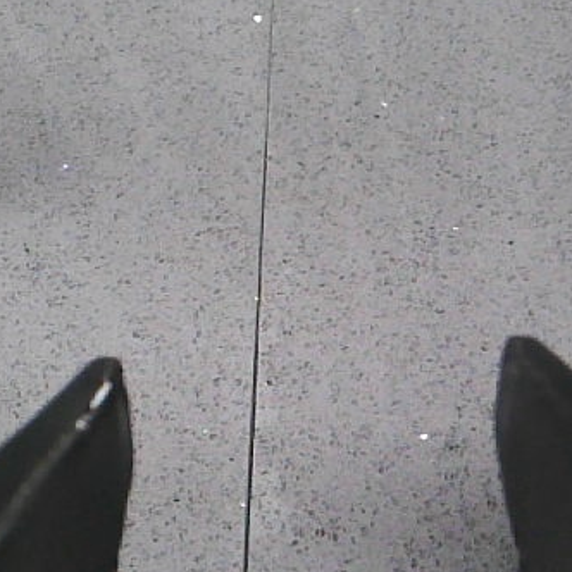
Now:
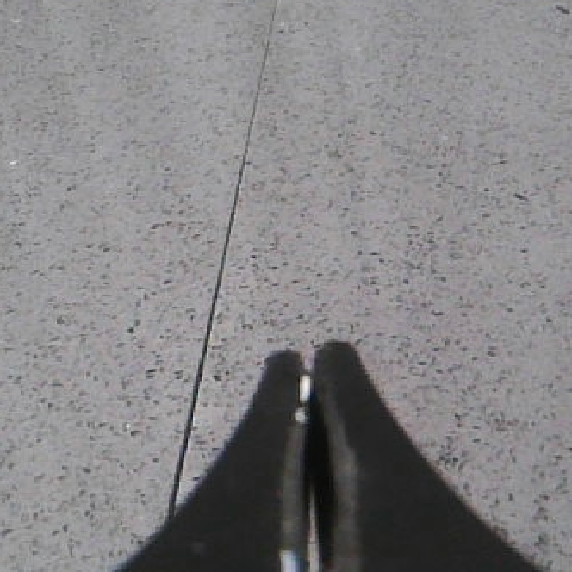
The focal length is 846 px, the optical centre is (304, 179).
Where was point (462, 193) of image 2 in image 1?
[458, 182]
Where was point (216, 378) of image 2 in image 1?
[268, 383]
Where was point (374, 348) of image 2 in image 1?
[390, 348]
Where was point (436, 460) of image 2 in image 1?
[443, 447]
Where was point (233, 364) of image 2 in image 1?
[280, 369]
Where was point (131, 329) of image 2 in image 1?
[195, 340]
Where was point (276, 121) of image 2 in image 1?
[289, 106]
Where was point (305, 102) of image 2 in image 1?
[314, 81]
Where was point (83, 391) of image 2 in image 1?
[166, 401]
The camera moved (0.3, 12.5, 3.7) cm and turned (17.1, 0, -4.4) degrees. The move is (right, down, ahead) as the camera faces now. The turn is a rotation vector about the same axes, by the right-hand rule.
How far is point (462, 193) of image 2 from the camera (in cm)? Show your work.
In image 1: (458, 182)
Lens distortion: small
Corrected for the turn = (458, 182) rotated by (-17.1, 0, 4.4) degrees = (455, 455)
Parallax in y = 455 - 193 = 262 px
Pixels from centre = 455 - 179 = 276 px
Depth = (focal length * move down - pixels from centre * move ahead) / parallax = (846 * 12.5 - 276 * 3.7) / 262 = (10575 - 1021.2) / 262 = 9553.8 / 262 = 36.5 cm
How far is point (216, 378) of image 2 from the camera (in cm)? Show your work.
In image 1: (268, 383)
Lens distortion: small
Corrected for the turn = (268, 383) rotated by (-17.1, 0, 4.4) degrees = (235, 676)
Parallax in y = 676 - 378 = 298 px
Pixels from centre = 676 - 179 = 497 px
Depth = (focal length * move down - pixels from centre * move ahead) / parallax = (846 * 12.5 - 497 * 3.7) / 298 = (10575 - 1838.9) / 298 = 8736.1 / 298 = 29.3 cm
